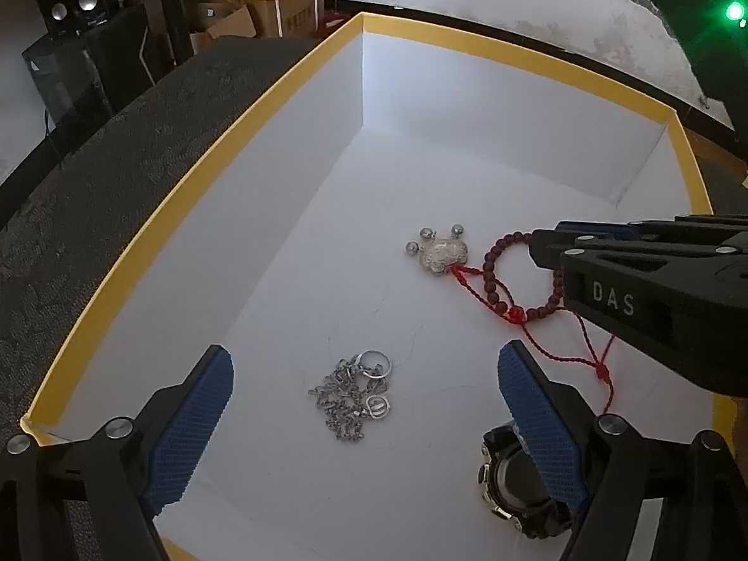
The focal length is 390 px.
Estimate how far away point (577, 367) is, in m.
0.205
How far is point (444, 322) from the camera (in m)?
0.226
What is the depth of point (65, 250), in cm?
25.5
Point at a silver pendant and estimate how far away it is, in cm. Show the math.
Pixel: (439, 254)
Edge pixels: (407, 253), (467, 247)
Apparent size = sqrt((467 - 407)^2 + (253 - 247)^2) = 60 px
True size ≈ 4.1 cm
Distance = focal length * true size / apparent size = 390 * 4.1 / 60 = 26.6 cm
